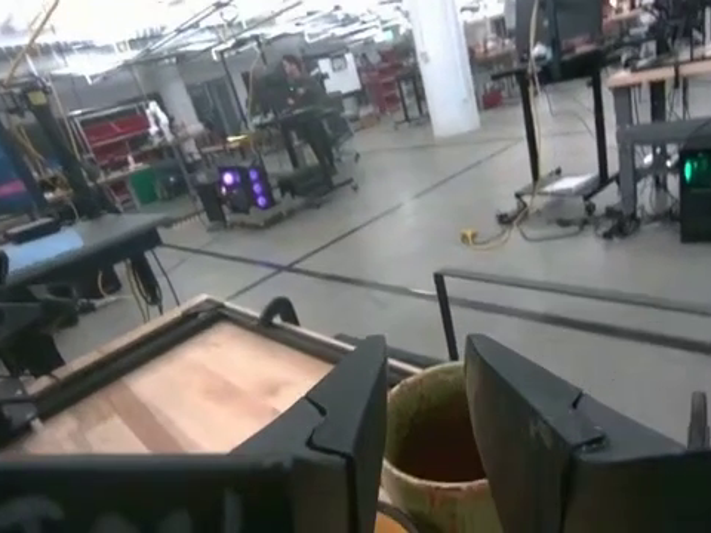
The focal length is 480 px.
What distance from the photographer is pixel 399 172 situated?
4821 mm

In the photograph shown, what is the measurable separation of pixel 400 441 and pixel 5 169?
0.925 m

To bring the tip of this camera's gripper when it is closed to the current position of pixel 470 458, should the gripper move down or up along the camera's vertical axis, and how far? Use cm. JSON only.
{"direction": "down", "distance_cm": 11.3}

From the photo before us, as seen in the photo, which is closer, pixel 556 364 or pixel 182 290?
pixel 556 364

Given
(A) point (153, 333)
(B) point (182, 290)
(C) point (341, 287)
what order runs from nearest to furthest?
(A) point (153, 333), (C) point (341, 287), (B) point (182, 290)

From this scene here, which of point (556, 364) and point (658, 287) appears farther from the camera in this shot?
point (658, 287)

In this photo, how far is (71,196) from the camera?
1.432 meters

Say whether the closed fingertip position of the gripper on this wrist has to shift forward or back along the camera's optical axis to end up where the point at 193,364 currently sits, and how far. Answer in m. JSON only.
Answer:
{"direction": "forward", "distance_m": 0.629}

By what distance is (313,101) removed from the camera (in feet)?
14.960

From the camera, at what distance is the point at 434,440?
31.6 centimetres

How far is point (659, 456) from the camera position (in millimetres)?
42

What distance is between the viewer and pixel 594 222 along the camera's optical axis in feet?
8.617

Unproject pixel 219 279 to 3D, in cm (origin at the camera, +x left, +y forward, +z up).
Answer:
(93.8, 339.7, -8.8)

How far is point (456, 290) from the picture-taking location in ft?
7.868

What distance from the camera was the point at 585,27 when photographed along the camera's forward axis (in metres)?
2.477

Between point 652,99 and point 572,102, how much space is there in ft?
7.316

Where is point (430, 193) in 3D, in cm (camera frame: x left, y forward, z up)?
(-62.0, 394.1, 60.3)

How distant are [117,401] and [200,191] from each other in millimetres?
4259

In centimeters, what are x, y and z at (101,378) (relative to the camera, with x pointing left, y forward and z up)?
(38.9, 75.3, -17.2)

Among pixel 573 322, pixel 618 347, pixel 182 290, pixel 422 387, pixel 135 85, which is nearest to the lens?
pixel 422 387

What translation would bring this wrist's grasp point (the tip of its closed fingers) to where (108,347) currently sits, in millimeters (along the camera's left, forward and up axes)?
(446, 748, -122)

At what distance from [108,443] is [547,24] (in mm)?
2841

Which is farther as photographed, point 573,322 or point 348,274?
point 348,274

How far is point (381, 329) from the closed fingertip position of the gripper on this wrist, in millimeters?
2136

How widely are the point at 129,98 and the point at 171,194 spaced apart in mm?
997

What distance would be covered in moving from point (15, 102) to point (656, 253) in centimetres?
252.6

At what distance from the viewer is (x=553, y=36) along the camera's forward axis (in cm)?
254.5
